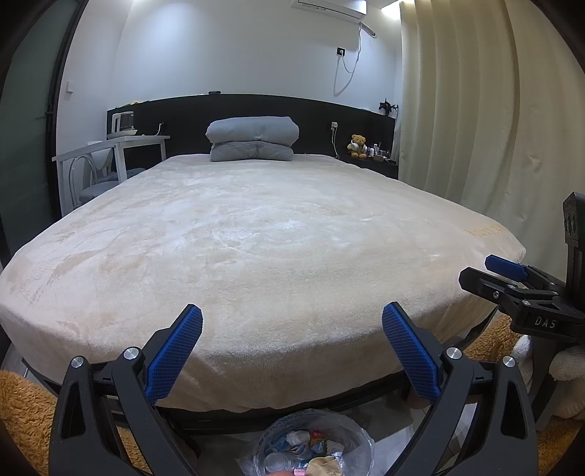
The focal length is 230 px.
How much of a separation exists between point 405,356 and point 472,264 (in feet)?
1.42

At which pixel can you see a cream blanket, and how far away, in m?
(256, 238), 0.367 m

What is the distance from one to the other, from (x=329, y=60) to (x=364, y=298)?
2.48 metres

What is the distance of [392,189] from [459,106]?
125.9cm

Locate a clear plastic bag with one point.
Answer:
(311, 447)

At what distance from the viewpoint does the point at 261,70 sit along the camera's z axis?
5.460 ft

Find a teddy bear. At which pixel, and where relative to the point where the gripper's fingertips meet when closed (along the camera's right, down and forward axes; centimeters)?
(358,145), offset (66.9, -105.1, 197.0)

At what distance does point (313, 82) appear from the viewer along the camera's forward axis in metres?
1.84

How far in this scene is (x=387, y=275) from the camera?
318 mm

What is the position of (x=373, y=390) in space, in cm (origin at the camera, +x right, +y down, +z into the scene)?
(22.6, 41.1, 51.1)

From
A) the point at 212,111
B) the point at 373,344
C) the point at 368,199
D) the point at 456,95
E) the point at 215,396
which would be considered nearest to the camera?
the point at 215,396

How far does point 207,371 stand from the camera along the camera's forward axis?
0.20 metres

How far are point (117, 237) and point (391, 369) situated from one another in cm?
53.6

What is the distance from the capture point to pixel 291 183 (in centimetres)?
75.2

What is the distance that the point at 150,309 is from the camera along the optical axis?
0.697 ft

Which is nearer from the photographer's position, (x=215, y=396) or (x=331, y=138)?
(x=215, y=396)

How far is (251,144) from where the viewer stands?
1512 millimetres

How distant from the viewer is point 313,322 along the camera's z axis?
0.25 metres

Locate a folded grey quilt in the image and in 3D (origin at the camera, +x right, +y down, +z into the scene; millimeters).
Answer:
(252, 136), at (-296, -785, 1486)

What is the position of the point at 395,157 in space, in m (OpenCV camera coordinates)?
(1.118, -0.960, 2.178)

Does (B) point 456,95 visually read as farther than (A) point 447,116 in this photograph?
No
